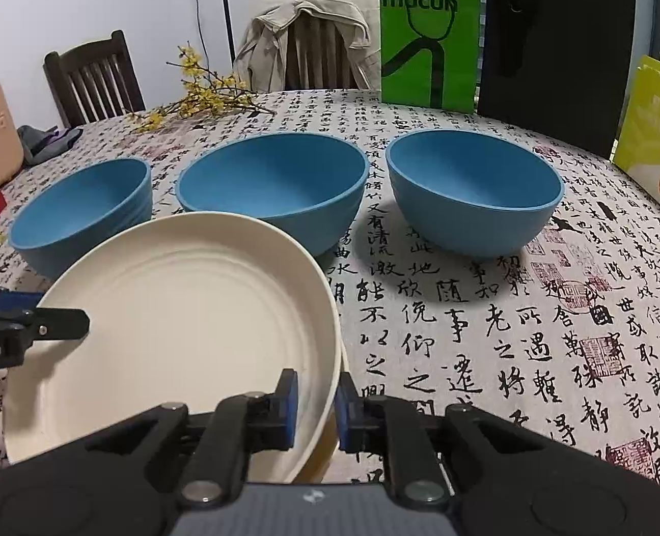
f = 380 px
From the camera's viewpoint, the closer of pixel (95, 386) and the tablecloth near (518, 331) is pixel (95, 386).
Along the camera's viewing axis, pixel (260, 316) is 18.9 cm out.
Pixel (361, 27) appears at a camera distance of 112.7 cm.
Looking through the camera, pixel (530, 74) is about 51.7 cm away.
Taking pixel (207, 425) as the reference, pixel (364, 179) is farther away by 17.9 cm.
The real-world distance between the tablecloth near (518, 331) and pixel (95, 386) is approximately 27.5 cm.
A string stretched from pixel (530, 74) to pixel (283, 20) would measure 97.2 cm.
